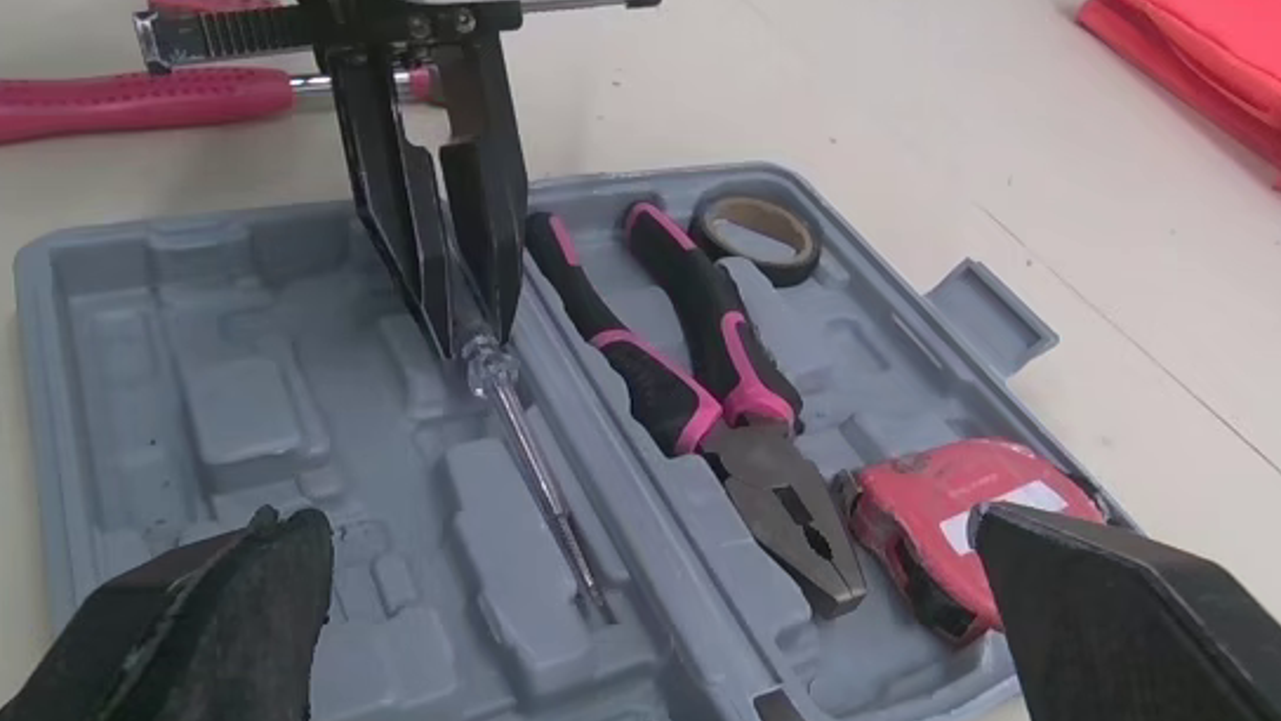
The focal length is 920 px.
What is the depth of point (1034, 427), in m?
0.260
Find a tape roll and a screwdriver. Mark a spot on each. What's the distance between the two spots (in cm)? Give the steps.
Tape roll: at (738, 225), depth ≈ 32.5 cm
Screwdriver: at (490, 366), depth ≈ 23.6 cm
Offset in the image plane ≈ 9.5 cm
Depth offset = 32.5 - 23.6 = 8.9 cm
Total distance = √(offset in the image plane² + depth offset²) = √(9.5² + 8.9²) = 13.0 cm
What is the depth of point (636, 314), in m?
0.279
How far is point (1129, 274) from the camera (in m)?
0.374
